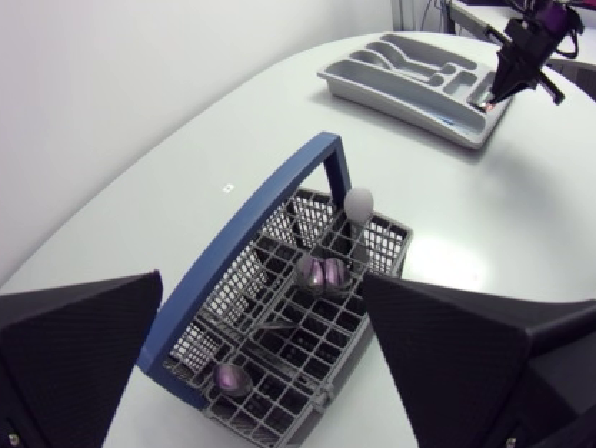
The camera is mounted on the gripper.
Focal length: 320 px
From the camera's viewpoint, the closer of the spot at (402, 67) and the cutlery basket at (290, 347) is the cutlery basket at (290, 347).
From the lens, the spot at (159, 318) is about 16.0 cm away.
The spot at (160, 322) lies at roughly 15.9 cm from the camera.
